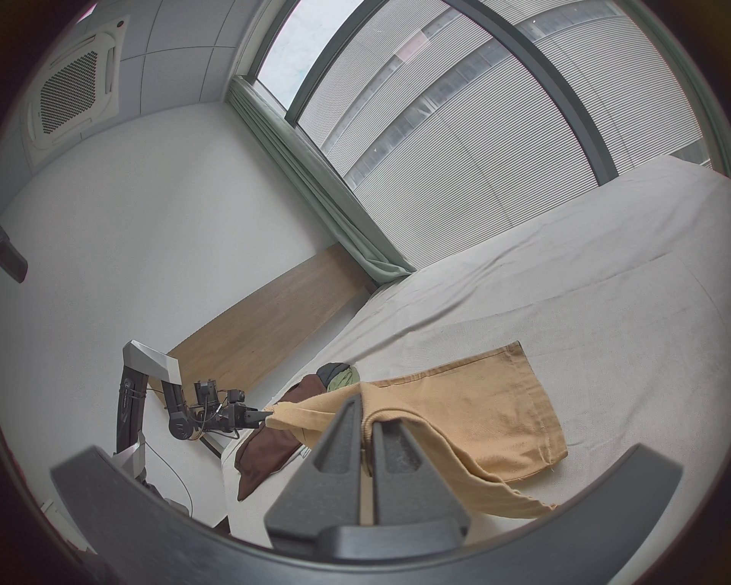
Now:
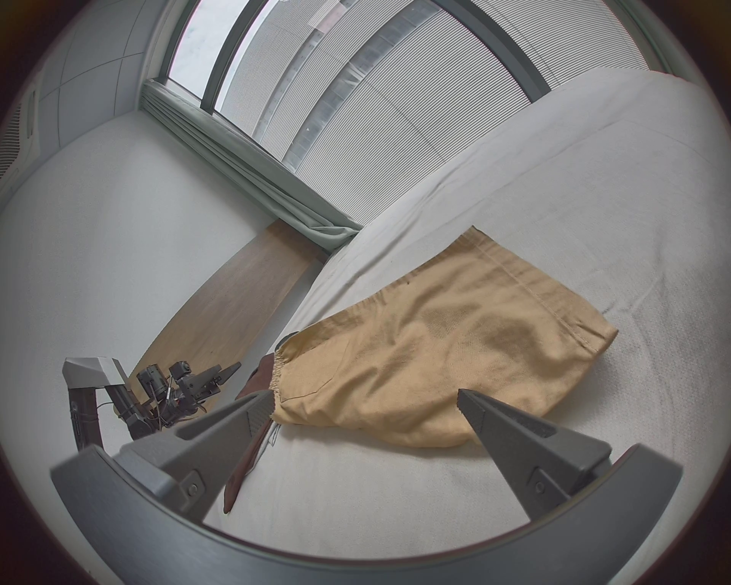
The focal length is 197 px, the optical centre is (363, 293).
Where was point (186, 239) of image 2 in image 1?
[252, 242]
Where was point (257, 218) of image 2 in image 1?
[319, 237]
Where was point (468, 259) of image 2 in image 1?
[503, 366]
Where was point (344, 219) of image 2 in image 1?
[399, 259]
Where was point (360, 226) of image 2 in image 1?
[412, 269]
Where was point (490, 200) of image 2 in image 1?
[538, 307]
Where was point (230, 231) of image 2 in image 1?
[292, 245]
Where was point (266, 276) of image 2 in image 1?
[317, 295]
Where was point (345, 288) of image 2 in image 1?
[394, 337]
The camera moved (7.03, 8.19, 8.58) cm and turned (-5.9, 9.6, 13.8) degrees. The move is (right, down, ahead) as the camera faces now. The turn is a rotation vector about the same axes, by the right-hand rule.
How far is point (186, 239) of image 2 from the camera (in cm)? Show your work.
Match in image 1: (252, 242)
Lens distortion: too large to triangulate
Estimated depth ≈ 85.9 cm
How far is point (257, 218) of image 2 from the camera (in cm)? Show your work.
Match in image 1: (319, 237)
Lens distortion: too large to triangulate
Estimated depth ≈ 120.4 cm
